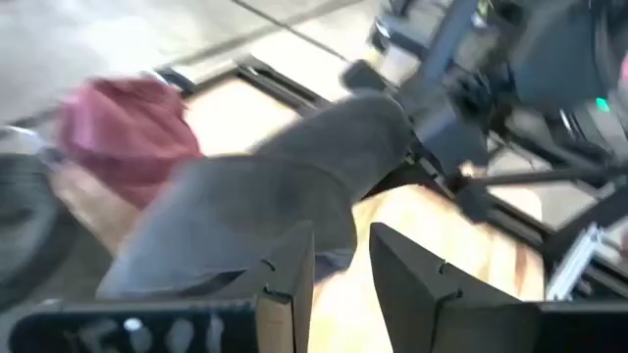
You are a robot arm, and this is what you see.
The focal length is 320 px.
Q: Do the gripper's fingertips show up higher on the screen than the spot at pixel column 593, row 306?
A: yes
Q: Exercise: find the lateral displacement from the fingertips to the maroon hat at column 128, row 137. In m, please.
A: 0.229 m to the left
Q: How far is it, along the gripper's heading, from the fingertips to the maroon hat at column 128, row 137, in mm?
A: 261 mm
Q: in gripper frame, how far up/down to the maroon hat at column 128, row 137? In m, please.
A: 0.023 m down
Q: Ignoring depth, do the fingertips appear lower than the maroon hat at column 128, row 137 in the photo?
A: yes
